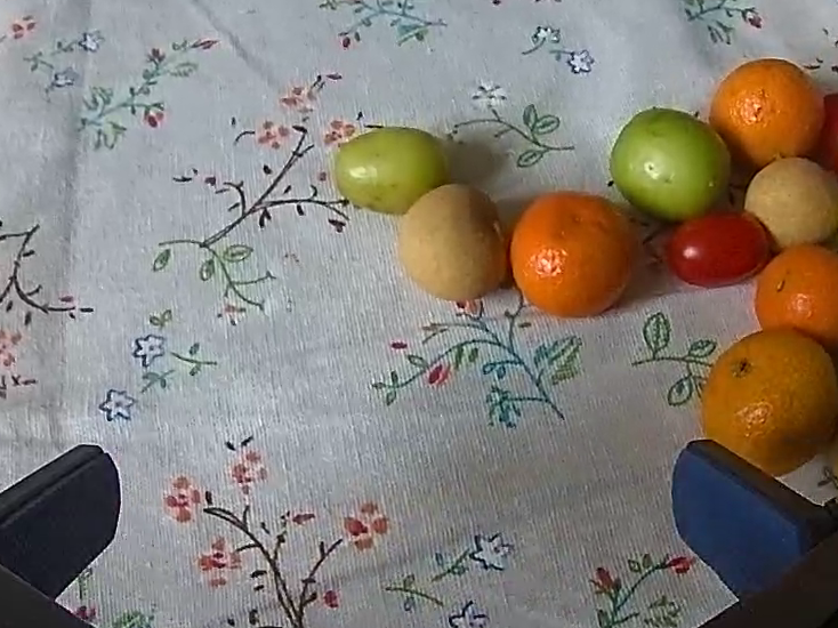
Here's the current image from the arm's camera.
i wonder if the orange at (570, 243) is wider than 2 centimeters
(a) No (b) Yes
(b) Yes
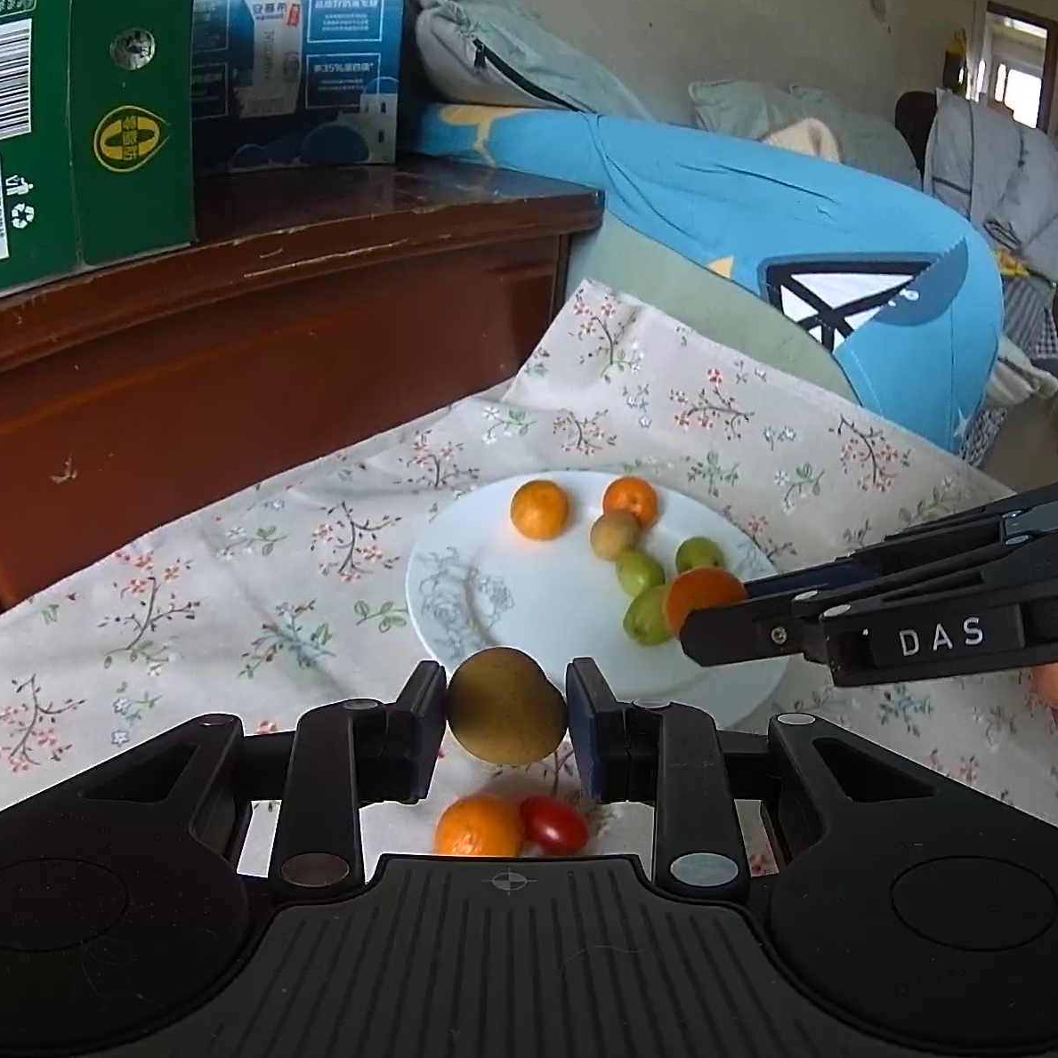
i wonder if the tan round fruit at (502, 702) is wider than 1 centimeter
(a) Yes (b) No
(a) Yes
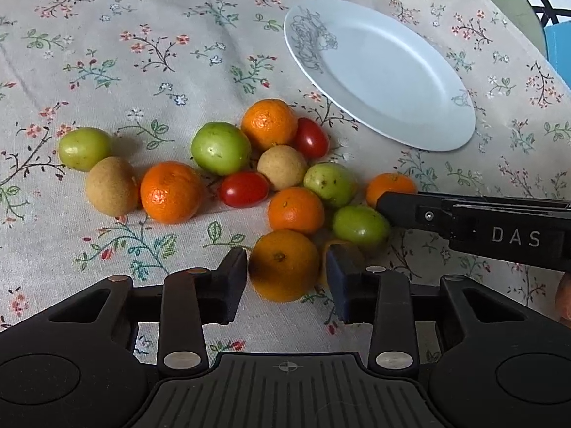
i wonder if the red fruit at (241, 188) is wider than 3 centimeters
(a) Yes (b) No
(b) No
